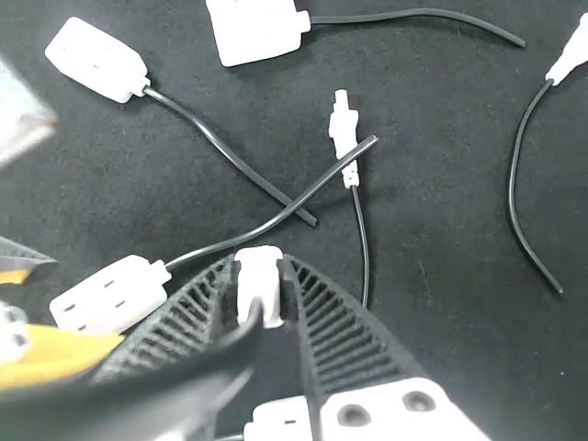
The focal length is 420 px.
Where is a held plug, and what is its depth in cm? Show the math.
Location: (259, 292)
Endpoints: (237, 287), (279, 287)
Size in pixels = 279 - 237 = 42 px
Physical size: about 1.2 cm
Distance from the camera = focal length * physical size / size in pixels = 420 * 1.2 / 42 = 12.0 cm
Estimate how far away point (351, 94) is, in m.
0.24
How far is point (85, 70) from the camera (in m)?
0.24
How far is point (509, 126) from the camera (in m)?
0.23
